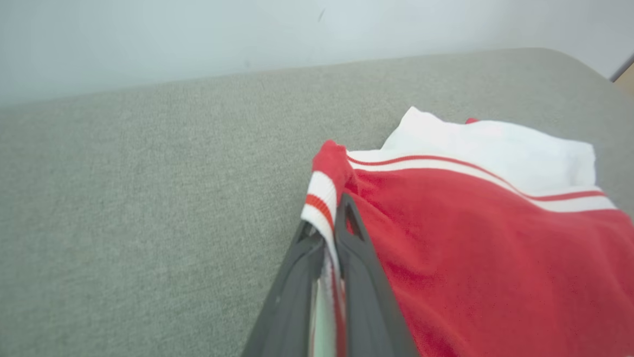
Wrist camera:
viewer distance to point x=173, y=268: 14.2 centimeters
viewer distance to point x=84, y=253: 14.3 centimeters
viewer distance to point x=135, y=321: 12.5 centimeters
viewer distance to point x=105, y=49: 34.3 centimeters
